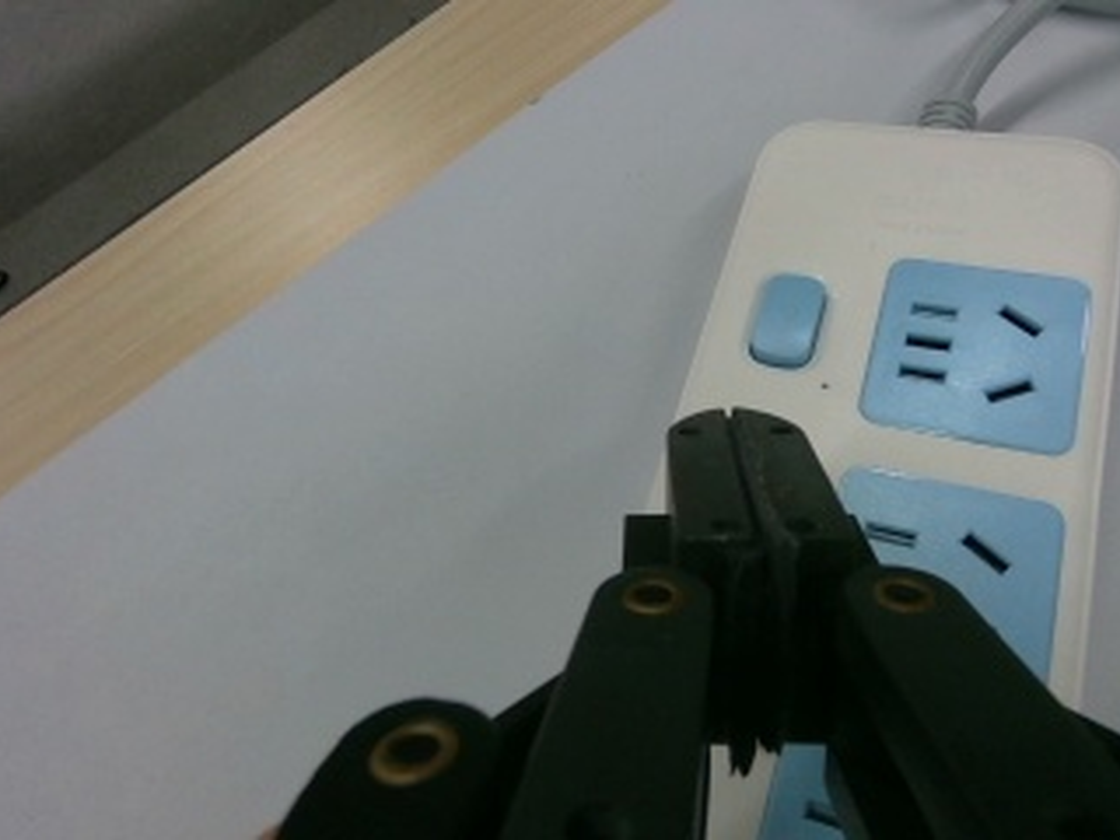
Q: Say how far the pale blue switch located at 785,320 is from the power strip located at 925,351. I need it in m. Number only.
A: 0.025
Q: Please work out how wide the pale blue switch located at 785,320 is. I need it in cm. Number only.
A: 1.1
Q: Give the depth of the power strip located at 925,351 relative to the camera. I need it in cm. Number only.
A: 13.4
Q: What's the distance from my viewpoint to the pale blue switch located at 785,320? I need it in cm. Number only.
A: 14.1
